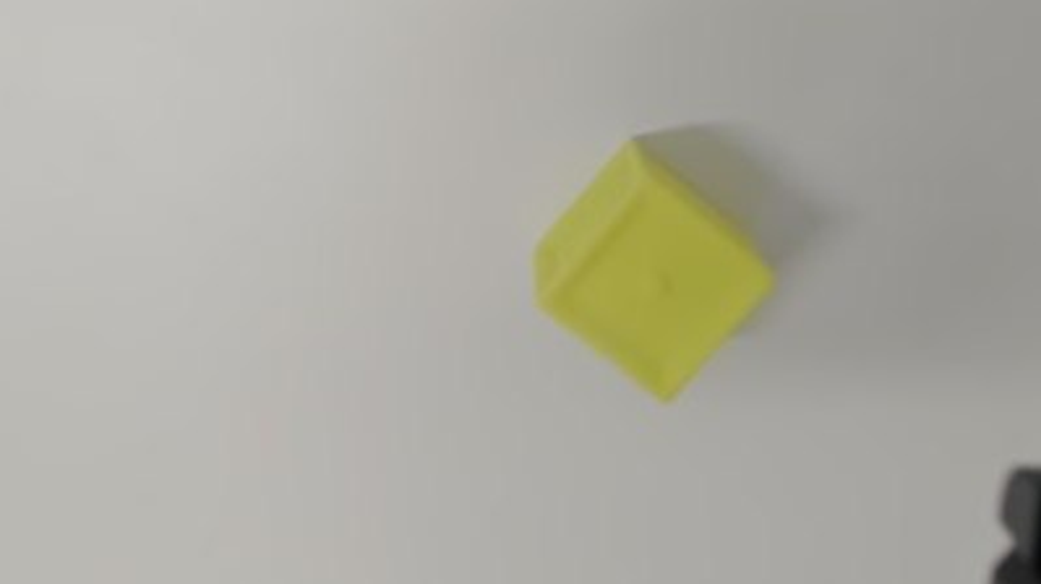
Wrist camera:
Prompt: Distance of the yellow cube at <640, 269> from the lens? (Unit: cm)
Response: ~41.1 cm

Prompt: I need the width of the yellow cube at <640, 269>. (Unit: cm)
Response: ~6.6 cm

